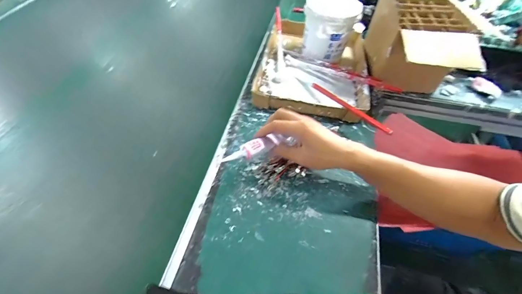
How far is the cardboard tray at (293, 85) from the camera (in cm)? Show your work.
Edges: (251, 87), (368, 87)
Actual size ≈ 27.9 cm
Size in the image = 368 - 251 = 117 px
Focal length ≈ 250 px
Distance = focal length × actual size / size in the image = 250 × 27.9 / 117 = 59.6 cm
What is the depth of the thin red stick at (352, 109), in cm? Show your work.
Edges: (312, 84), (391, 133)
Actual size ≈ 17.8 cm
Size in the image = √((391 - 312)² + (133 - 84)²) = 93 px
Distance = focal length × actual size / size in the image = 250 × 17.8 / 93 = 47.8 cm
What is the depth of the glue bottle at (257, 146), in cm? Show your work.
Edges: (220, 162), (292, 137)
Actual size ≈ 11.6 cm
Size in the image = √((292 - 220)² + (162 - 137)²) = 76 px
Distance = focal length × actual size / size in the image = 250 × 11.6 / 76 = 38.2 cm
